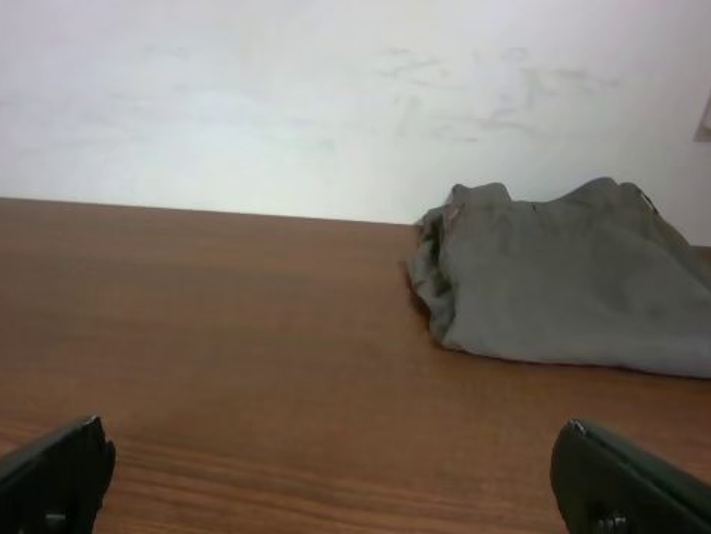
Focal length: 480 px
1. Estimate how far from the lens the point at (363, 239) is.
Somewhere near 0.582 m.
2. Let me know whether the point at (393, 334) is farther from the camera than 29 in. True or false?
False.
